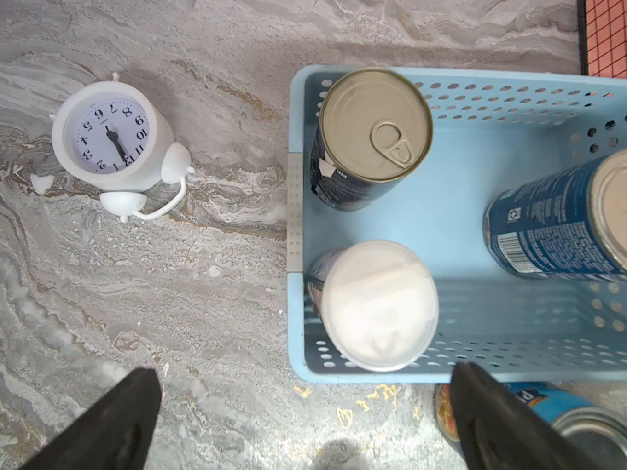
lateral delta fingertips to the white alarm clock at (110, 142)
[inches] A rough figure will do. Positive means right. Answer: -7
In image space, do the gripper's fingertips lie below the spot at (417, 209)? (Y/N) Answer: Y
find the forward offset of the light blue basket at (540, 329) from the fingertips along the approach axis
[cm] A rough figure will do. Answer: 15
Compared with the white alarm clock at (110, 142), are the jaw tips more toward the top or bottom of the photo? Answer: bottom
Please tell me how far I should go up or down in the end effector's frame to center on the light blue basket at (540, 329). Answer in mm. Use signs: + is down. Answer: 144
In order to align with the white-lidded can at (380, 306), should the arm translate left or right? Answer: right
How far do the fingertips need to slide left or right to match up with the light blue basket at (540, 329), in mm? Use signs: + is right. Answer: 222
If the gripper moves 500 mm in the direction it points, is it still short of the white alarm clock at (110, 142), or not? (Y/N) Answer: N
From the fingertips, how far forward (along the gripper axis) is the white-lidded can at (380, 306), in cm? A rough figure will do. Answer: 6
